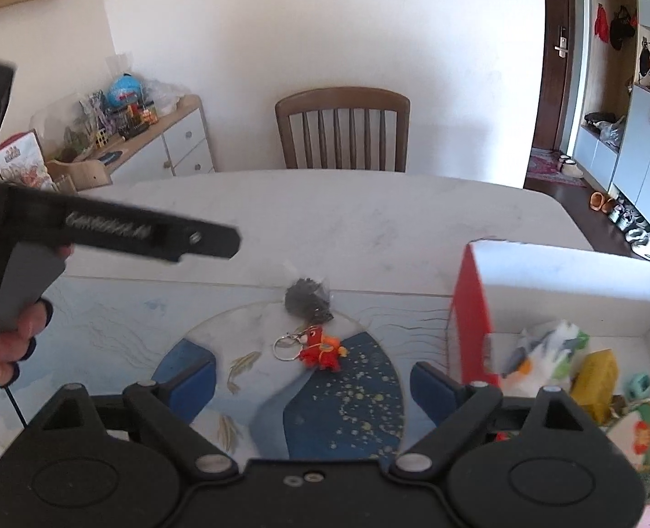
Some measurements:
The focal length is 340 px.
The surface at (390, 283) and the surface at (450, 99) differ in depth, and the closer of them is the surface at (390, 283).
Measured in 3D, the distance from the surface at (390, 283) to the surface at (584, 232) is 202 cm.
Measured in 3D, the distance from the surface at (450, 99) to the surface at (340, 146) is 44 cm.
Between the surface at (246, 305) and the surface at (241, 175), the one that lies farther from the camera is the surface at (241, 175).
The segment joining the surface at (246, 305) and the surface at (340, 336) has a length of 11 cm.
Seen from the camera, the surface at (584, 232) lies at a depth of 165 cm.
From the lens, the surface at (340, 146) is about 117 cm away.
